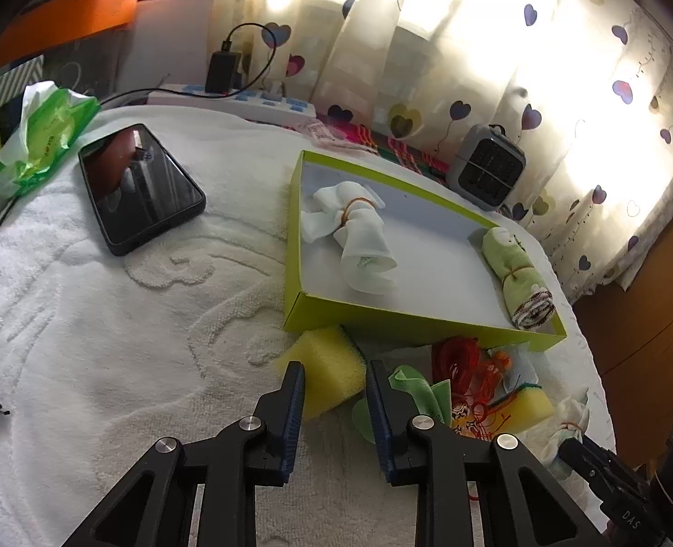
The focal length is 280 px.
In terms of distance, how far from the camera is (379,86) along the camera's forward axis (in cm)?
41.2

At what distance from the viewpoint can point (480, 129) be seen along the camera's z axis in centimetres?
35.5

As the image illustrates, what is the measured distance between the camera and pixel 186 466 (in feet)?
0.184

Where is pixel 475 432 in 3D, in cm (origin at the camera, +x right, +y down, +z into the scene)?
(8.6, 9.5, 13.6)

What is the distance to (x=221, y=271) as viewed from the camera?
0.161m

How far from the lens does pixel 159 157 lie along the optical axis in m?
0.184

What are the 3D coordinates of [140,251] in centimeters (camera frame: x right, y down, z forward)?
(-12.3, -1.6, 14.5)

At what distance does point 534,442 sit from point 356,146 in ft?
1.244

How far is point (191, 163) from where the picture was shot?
0.208 metres

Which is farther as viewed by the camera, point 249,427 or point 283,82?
point 283,82

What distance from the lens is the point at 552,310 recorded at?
222 millimetres

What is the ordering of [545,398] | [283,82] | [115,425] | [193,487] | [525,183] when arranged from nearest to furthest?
[193,487]
[115,425]
[545,398]
[283,82]
[525,183]

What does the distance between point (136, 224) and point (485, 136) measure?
45.0cm

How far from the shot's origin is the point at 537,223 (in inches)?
24.21

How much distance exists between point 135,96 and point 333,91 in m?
0.327

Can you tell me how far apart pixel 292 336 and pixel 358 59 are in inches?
17.01

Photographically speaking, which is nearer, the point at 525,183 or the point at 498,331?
the point at 498,331

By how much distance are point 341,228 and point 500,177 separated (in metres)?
0.351

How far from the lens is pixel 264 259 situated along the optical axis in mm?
180

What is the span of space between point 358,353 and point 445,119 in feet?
1.628

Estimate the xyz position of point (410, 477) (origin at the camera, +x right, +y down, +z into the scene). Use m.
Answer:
(0.021, 0.055, 0.060)

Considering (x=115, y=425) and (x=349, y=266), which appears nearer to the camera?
(x=115, y=425)

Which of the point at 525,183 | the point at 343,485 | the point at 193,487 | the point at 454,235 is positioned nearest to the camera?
the point at 193,487
